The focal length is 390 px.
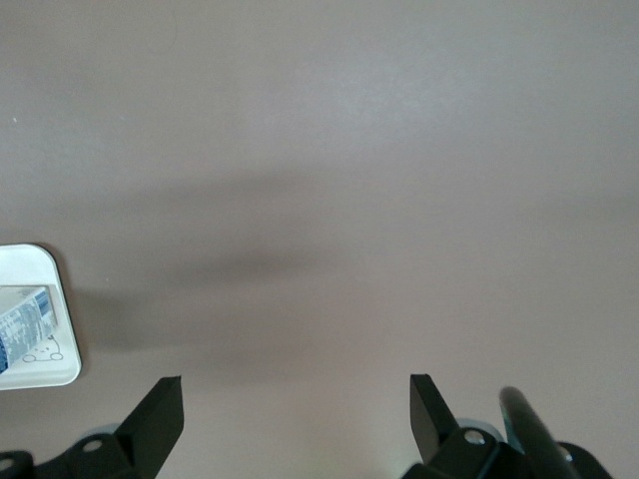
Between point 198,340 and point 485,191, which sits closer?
point 485,191

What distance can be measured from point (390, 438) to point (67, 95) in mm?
674

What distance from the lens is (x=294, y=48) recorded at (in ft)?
1.53

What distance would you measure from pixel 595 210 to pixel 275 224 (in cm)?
43.6

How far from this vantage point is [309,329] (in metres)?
0.57

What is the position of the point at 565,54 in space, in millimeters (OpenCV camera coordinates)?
(299, -229, 469)

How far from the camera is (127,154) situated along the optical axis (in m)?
0.50

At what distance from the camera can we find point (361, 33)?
1.514 ft

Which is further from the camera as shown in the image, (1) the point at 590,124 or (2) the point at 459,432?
(1) the point at 590,124

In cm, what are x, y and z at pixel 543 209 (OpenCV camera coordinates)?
(30.1, -4.4, 52.1)

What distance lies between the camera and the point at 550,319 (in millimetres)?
564

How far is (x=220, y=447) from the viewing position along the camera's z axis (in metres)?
0.62

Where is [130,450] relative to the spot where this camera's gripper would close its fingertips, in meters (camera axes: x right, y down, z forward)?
(-0.045, 0.001, -0.053)

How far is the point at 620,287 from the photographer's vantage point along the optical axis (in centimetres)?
55.1

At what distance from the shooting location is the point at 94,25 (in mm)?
457

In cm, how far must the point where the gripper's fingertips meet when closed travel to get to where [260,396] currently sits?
47.5

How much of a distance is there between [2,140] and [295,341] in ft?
1.54

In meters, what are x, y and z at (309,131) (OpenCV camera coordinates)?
(-0.017, -0.140, 0.492)

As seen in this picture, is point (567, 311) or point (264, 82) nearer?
point (264, 82)

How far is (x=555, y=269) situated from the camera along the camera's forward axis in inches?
21.42

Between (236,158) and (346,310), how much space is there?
262mm

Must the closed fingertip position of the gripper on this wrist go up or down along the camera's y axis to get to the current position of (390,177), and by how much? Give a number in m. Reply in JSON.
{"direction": "up", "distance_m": 0.144}

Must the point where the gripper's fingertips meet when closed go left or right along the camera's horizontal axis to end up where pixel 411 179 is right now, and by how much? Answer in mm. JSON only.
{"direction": "right", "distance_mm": 129}

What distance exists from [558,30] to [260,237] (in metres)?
0.45

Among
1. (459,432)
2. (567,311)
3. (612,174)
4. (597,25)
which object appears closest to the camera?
(459,432)

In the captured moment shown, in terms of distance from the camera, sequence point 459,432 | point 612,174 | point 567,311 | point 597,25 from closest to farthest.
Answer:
point 459,432, point 597,25, point 612,174, point 567,311

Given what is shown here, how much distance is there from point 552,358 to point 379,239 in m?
0.33
